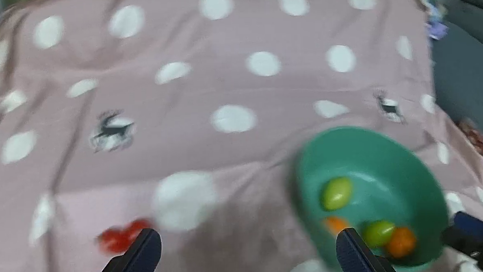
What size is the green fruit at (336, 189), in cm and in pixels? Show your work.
Physical size ≈ 4.1 cm
Opposite edges: (336, 177), (336, 209)
Size in the image = 209 − 177 = 32 px
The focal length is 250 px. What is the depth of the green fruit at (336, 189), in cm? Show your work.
Distance from the camera = focal length × physical size ÷ size in the image = 250 × 4.1 ÷ 32 = 32.0 cm
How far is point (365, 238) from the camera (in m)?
0.270
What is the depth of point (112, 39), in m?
0.424
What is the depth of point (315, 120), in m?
0.445
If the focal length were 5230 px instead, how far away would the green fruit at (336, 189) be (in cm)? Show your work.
Distance from the camera = focal length × physical size ÷ size in the image = 5230 × 4.1 ÷ 32 = 670.1 cm
